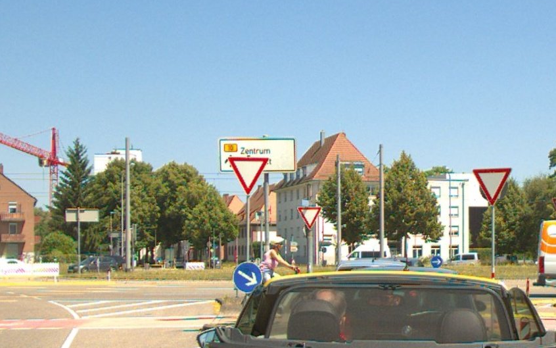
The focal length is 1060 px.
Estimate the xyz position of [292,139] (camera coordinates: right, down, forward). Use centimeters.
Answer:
(37, -79, 2576)

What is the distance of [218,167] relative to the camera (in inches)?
992

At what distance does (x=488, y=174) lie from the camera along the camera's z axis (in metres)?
21.3

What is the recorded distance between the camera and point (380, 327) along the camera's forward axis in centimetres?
460

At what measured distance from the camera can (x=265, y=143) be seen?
25.7m

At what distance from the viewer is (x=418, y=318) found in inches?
179

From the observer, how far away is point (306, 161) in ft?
85.0

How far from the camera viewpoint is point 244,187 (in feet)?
70.8

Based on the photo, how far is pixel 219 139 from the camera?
25493 millimetres

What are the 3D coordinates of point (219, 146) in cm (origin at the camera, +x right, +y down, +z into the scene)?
(-136, -62, 2575)

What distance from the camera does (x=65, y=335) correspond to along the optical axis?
2267cm

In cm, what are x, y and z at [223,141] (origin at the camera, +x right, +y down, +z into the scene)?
(-127, -72, 2568)
